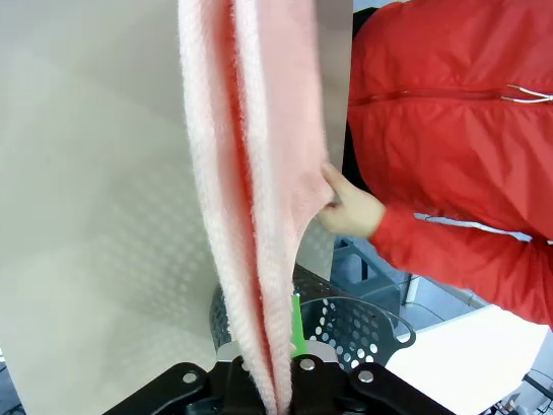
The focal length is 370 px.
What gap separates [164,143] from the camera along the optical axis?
0.49 metres

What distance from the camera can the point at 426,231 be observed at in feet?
1.59

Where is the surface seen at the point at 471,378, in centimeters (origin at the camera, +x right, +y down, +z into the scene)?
(70.3, 59.9, 107.9)

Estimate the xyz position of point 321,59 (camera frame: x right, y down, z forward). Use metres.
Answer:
(0.072, -0.236, 0.551)

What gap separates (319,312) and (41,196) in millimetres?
495

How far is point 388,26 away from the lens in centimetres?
52.1

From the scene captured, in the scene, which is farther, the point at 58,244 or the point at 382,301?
the point at 382,301

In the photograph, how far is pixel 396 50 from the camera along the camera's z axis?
19.39 inches

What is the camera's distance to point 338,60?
1.851 ft

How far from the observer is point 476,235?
46.5cm

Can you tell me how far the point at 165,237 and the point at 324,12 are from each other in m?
0.43

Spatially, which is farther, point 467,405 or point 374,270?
point 374,270

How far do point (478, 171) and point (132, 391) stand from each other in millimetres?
655

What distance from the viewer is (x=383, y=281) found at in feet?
4.87

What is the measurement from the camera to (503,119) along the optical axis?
354 millimetres

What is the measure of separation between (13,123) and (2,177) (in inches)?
3.04

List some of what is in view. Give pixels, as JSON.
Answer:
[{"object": "hanging towel", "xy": [250, 230]}]

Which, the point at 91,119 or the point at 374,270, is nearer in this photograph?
the point at 91,119
